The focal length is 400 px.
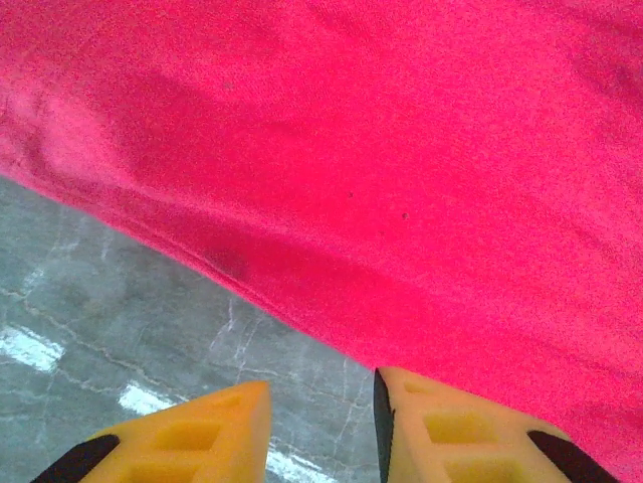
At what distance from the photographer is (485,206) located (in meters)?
0.141

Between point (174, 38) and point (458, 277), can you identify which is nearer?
point (174, 38)

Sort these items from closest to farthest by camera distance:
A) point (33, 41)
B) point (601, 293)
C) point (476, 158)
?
point (33, 41)
point (476, 158)
point (601, 293)

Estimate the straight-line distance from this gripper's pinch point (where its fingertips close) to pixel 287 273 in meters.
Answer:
0.042

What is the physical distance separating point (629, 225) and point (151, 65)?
0.186 metres

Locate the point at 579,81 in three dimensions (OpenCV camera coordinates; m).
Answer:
(0.095, -0.059, 0.142)

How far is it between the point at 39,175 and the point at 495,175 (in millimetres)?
142

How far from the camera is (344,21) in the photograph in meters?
0.117

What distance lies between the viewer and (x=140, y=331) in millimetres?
119

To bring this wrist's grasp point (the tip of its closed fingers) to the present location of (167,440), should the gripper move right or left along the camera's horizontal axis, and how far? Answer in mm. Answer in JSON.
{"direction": "left", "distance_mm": 28}

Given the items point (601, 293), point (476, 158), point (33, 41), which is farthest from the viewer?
point (601, 293)

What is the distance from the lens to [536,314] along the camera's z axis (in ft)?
0.511

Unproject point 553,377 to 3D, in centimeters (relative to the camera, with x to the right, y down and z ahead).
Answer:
(9.9, 5.7, 16.4)

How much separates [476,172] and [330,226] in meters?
0.056

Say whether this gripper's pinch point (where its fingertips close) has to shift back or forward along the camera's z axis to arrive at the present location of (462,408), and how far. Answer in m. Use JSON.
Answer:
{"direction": "back", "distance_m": 0.023}

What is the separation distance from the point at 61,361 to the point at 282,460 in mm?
79

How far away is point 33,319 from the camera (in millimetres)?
111

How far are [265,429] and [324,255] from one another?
0.187ft

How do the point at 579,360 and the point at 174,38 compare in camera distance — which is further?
the point at 579,360

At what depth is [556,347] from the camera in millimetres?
162

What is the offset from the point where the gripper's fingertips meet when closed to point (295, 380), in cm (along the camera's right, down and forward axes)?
(-0.8, 1.2, 4.1)

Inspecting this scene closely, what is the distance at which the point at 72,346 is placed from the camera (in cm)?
11.4

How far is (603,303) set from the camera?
6.47 inches

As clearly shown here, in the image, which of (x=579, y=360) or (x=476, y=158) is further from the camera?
(x=579, y=360)

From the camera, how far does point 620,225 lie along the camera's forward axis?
0.522 feet

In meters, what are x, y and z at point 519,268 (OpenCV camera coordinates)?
(0.077, 0.010, 0.150)

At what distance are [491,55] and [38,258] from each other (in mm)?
153
